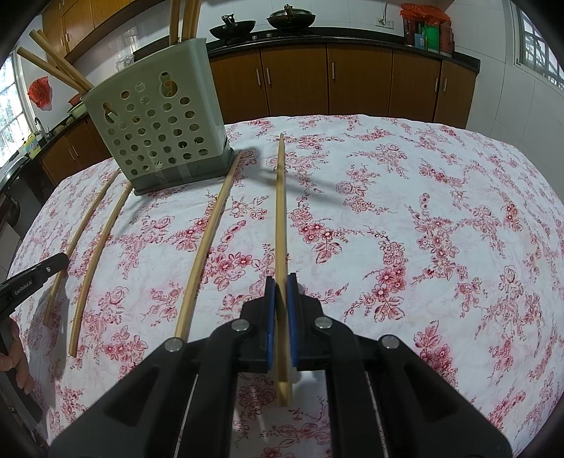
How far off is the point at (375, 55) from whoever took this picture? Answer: 0.858 metres
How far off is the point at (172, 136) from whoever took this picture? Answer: 0.173 metres
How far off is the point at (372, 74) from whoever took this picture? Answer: 0.958 metres
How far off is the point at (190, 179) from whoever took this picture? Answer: 0.213 metres
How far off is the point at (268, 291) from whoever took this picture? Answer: 0.102 metres
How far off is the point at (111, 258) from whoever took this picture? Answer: 0.159 metres
